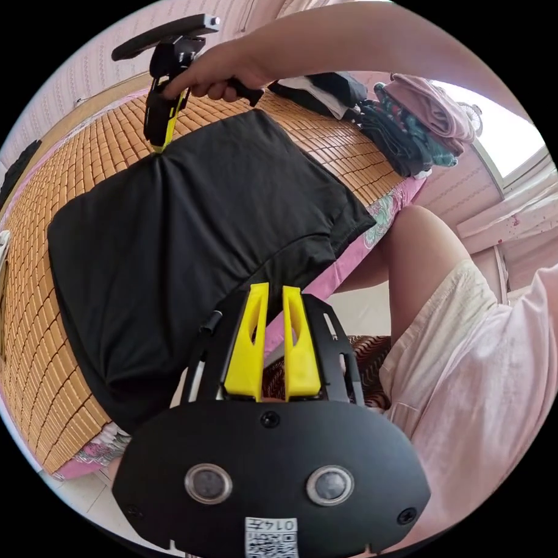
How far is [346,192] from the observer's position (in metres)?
0.27

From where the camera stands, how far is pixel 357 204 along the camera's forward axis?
0.27 meters

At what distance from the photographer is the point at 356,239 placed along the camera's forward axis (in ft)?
0.92

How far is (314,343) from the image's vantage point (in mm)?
79

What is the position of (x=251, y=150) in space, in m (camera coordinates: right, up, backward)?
(-0.043, 0.207, -0.230)

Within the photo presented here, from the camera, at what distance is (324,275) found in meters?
0.25

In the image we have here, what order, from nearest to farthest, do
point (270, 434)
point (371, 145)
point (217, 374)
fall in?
1. point (270, 434)
2. point (217, 374)
3. point (371, 145)

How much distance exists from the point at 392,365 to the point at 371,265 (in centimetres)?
31.0

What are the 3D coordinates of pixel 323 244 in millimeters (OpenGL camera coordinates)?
(61, 47, -225)

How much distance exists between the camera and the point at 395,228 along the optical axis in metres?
0.36

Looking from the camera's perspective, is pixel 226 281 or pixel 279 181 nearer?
pixel 226 281

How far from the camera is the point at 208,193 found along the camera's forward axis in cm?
19.8

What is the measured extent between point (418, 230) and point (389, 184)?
0.15 m

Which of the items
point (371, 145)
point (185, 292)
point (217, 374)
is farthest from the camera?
point (371, 145)

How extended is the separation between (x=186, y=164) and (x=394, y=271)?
0.45m

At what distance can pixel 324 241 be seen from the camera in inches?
8.94

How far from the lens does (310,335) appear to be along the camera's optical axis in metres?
0.08

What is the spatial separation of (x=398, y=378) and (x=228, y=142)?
1.504 ft

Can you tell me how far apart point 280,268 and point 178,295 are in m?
0.12

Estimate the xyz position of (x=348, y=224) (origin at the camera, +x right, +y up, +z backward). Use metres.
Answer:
(0.109, 0.086, -0.251)

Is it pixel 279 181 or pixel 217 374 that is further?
pixel 279 181

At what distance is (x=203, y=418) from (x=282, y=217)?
0.22 metres

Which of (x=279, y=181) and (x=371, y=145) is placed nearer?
(x=279, y=181)
